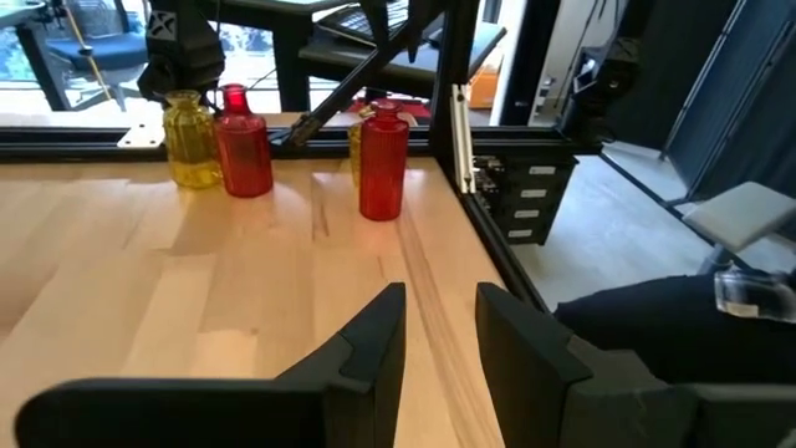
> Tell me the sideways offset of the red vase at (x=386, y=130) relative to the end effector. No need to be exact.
3 centimeters left.
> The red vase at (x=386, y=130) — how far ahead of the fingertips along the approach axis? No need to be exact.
33 centimeters.
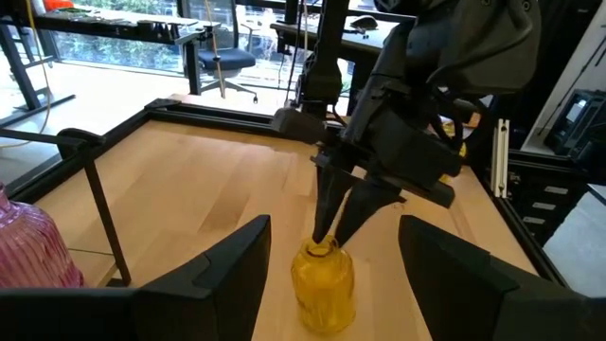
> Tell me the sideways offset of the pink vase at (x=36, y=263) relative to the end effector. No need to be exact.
21 centimeters left.
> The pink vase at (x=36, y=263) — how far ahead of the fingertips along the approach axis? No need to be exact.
9 centimeters.
